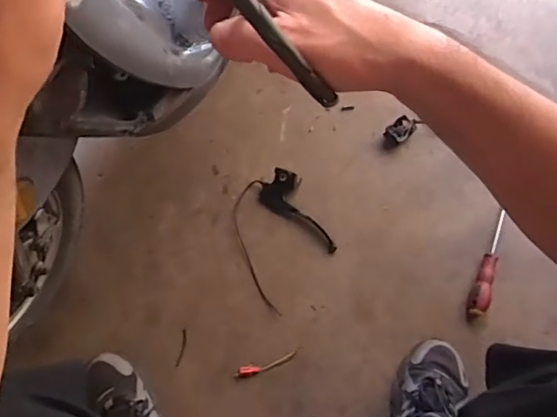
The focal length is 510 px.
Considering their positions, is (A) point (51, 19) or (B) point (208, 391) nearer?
(A) point (51, 19)

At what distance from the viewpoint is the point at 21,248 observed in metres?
0.641

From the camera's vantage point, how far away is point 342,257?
90.8 centimetres

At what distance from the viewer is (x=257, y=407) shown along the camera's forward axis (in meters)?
0.820

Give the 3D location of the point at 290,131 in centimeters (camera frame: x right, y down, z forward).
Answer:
(2.5, -15.1, 100.5)

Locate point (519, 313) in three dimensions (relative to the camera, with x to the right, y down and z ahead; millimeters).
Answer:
(434, 189, 905)

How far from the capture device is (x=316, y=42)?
26.1cm

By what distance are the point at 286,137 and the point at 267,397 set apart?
478 mm

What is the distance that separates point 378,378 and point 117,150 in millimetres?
631

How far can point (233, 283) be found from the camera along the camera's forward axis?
2.927ft

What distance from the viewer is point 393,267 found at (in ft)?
2.961

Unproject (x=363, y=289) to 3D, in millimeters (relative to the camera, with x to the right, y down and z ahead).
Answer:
(149, 142, 889)

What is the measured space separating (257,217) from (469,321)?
414 mm

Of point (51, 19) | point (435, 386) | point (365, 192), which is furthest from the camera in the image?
point (365, 192)

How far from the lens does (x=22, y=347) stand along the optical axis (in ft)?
2.729

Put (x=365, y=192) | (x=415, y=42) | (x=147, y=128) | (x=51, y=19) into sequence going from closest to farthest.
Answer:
1. (x=51, y=19)
2. (x=415, y=42)
3. (x=147, y=128)
4. (x=365, y=192)

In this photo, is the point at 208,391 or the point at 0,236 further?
the point at 208,391

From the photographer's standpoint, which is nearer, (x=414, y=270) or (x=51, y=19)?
(x=51, y=19)

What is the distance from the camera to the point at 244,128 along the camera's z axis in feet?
3.308

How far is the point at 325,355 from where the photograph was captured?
85.6 centimetres

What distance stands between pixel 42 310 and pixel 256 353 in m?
0.359

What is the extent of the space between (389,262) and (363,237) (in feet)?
0.211

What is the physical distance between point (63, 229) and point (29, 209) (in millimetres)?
275
